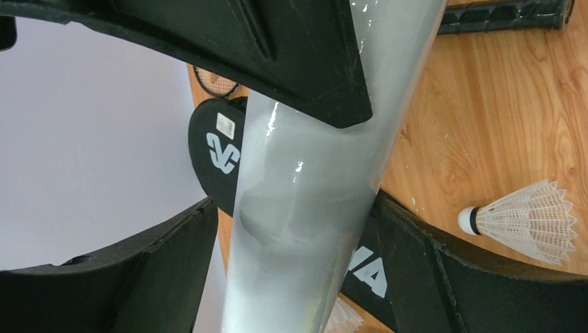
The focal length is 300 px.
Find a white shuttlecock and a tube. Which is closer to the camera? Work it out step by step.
White shuttlecock: at (528, 221), depth ≈ 21.2 cm
Tube: at (313, 164), depth ≈ 10.9 cm
Comparison: 10.9 < 21.2
Closer: tube
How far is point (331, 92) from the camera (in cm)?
8.8
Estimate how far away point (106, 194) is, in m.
0.590
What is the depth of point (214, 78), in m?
0.616
